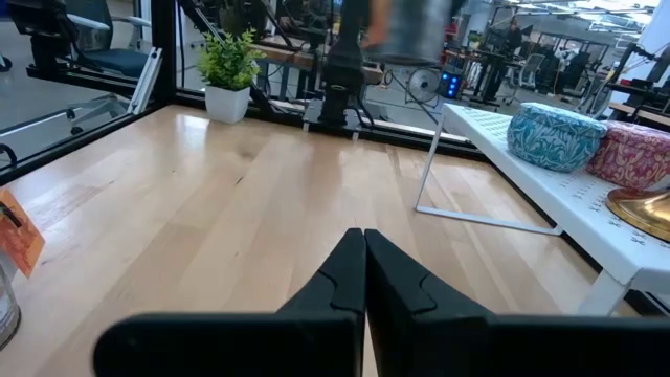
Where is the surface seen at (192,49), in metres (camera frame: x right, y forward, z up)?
(-0.284, 0.674, 0.275)

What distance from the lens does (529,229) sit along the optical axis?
496 mm

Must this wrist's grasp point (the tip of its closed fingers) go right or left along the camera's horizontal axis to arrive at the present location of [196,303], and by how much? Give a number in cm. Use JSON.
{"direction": "left", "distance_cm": 12.1}

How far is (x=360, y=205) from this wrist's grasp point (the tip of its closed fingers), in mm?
360

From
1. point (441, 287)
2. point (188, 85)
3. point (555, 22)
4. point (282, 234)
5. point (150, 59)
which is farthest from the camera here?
point (555, 22)

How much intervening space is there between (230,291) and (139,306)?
0.068 metres

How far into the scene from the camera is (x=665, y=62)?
312.0 cm

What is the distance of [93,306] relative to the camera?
0.252 metres

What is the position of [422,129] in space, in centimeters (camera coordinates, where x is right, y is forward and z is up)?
(21.0, 80.1, 13.6)

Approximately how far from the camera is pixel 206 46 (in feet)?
1.996

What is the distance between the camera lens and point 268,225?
0.385 meters

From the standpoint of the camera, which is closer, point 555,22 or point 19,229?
point 19,229

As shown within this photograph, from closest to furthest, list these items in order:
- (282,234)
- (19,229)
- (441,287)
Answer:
(441,287), (19,229), (282,234)

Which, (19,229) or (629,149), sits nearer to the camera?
(19,229)

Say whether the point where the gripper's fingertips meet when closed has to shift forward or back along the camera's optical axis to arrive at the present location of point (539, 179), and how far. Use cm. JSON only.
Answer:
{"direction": "forward", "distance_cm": 12.0}

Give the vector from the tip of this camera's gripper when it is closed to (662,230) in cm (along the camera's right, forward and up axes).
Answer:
(15.9, 6.5, -0.4)

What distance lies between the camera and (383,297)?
0.255 ft

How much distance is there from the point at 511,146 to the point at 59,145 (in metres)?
0.548

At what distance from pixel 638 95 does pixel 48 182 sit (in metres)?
4.343

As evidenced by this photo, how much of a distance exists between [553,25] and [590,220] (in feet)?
14.208

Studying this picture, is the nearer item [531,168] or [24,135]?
[531,168]

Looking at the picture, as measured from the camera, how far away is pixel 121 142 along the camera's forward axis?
1.656 ft

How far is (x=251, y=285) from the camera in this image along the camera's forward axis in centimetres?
30.0

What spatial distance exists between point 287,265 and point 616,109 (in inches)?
156.77

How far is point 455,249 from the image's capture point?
413 mm

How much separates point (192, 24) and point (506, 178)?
0.694 metres

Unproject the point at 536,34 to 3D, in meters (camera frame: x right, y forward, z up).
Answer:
(2.158, 3.571, 1.627)
